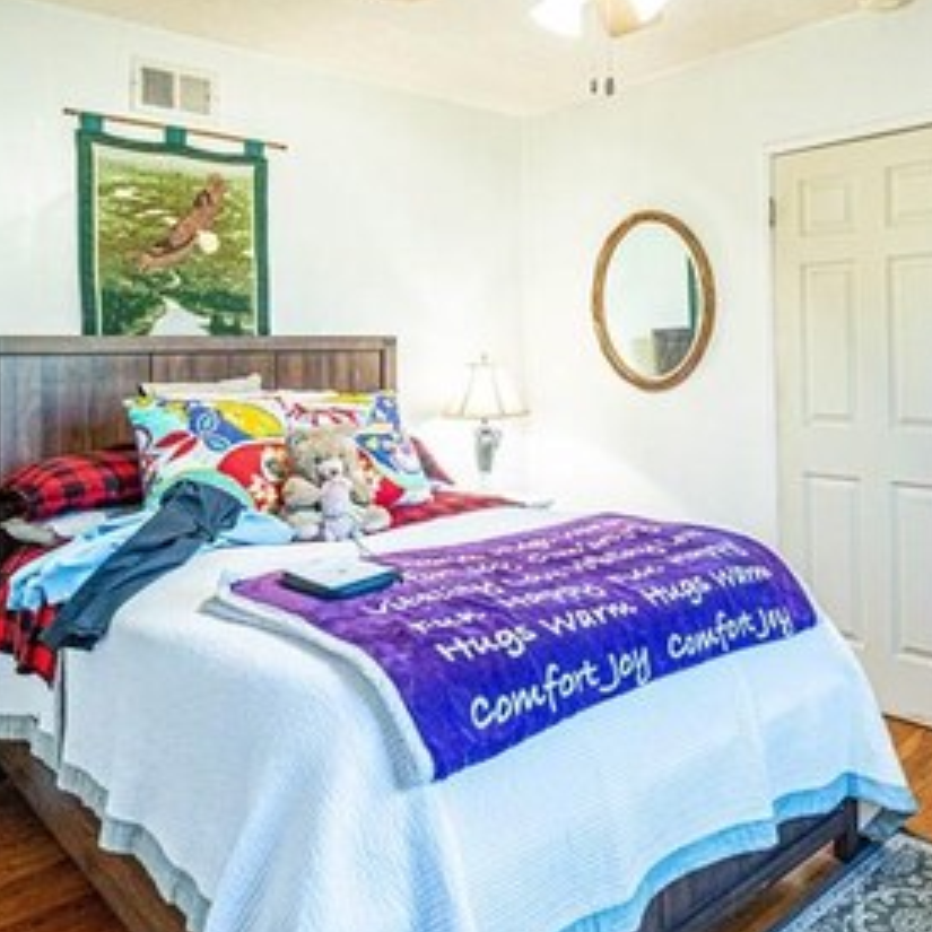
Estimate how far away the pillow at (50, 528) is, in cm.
275.4
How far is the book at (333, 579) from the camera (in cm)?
201.6
